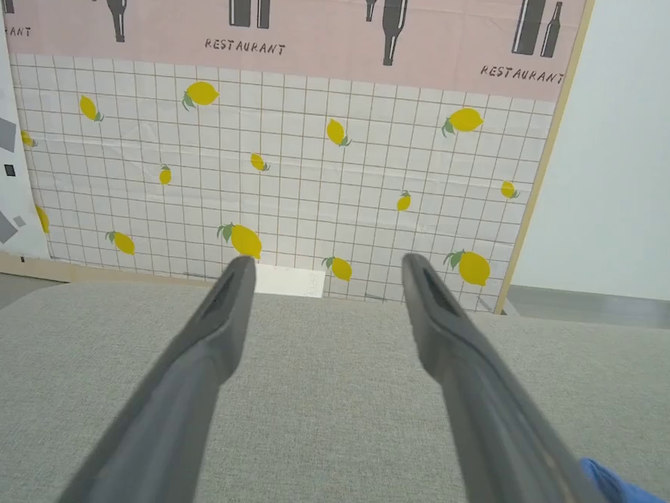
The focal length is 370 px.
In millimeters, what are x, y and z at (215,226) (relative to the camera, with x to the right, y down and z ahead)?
(-314, -65, 949)

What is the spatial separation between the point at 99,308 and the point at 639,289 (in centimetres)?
145.5

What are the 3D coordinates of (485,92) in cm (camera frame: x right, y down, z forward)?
(32.2, -34.2, 79.8)

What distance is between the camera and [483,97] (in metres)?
0.80

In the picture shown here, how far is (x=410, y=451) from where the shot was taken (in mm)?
271

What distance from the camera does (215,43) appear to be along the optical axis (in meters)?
0.77

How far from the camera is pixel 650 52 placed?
0.92 m

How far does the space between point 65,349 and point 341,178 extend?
668 millimetres

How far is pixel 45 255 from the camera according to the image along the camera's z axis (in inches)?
39.90

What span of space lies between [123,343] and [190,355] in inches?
12.99

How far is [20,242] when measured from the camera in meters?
1.00

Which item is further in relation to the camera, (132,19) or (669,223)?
(669,223)

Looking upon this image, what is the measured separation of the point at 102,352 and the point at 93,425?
0.09 m

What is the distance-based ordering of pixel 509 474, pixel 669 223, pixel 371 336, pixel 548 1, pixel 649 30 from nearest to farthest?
pixel 509 474
pixel 371 336
pixel 548 1
pixel 649 30
pixel 669 223

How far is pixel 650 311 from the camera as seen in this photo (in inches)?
48.16

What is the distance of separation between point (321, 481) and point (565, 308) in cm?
123.2

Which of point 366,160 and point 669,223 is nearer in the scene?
point 366,160

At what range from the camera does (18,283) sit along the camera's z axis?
1.03m

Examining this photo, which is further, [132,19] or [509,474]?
[132,19]

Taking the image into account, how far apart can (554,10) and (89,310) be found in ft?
3.16

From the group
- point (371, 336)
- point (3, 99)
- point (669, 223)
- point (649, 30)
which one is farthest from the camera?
point (669, 223)

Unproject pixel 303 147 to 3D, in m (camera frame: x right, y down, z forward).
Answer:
(-0.074, -0.245, 0.856)

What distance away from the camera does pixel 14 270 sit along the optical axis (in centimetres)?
104.3
